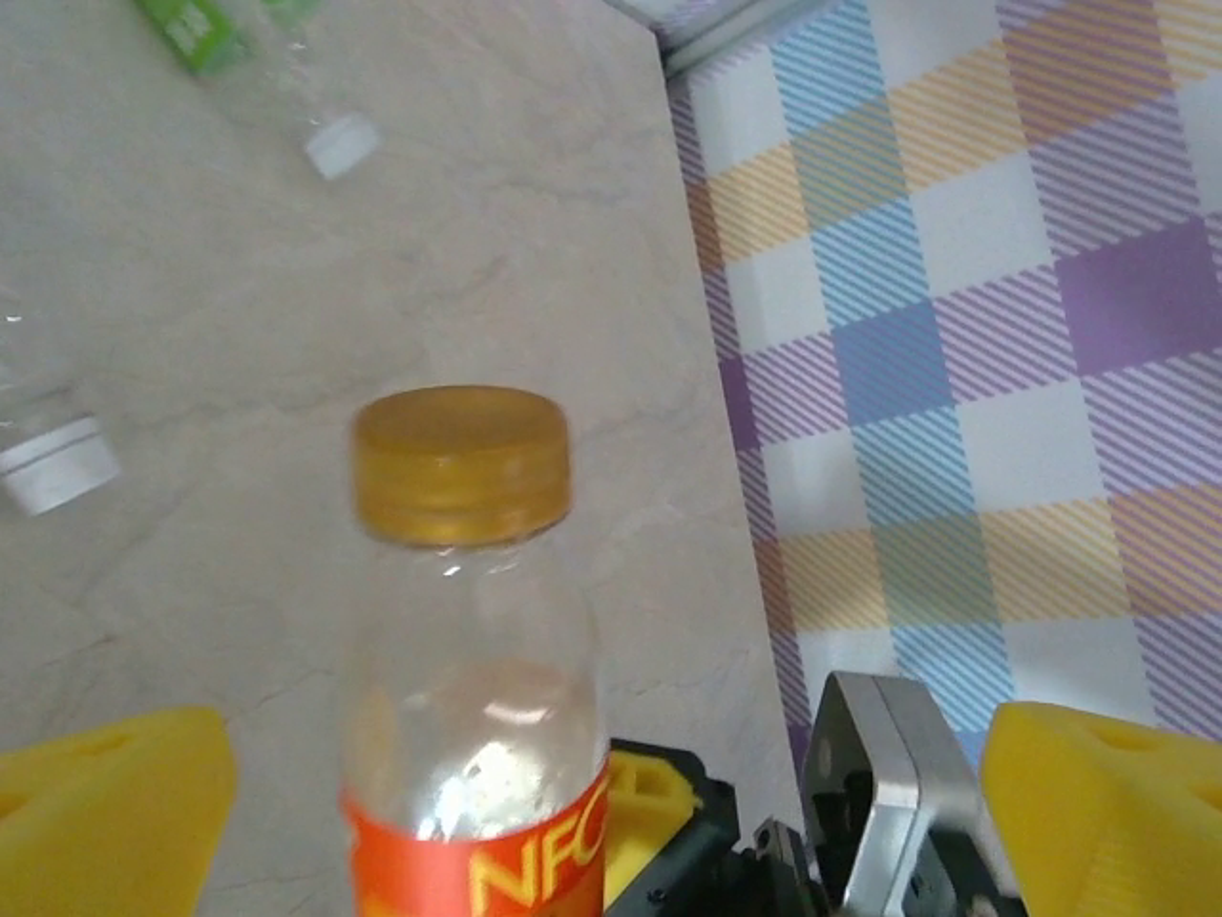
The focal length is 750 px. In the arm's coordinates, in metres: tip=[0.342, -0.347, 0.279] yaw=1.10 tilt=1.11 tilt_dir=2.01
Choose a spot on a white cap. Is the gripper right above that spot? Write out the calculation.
White cap: pixel (58, 467)
Spot straight below the gripper: (7, 733)
Error right in the image ≈ -0.015 m (measured in the arm's xy plane; from this camera angle, the point appears right of the landing spot)
Error up in the image ≈ 0.079 m
Image right, in the arm's axes = (cos(yaw), sin(yaw)) = (cos(1.10), sin(1.10)) = (0.454, 0.891)
Image up, in the arm's axes = (-sin(yaw), cos(yaw)) = (-0.891, 0.454)
Move = error right × image right + error up × image up = -0.015 × (0.454, 0.891) + 0.079 × (-0.891, 0.454) = (-0.077, 0.023) m
Goal = tip + move = (0.342, -0.347) + (-0.077, 0.023) = (0.265, -0.324) m
Distance to move = √((-0.077)² + 0.023²) = 0.080 m
Lined up (within 0.02 m)? 0.080 ≥ 0.02, so no
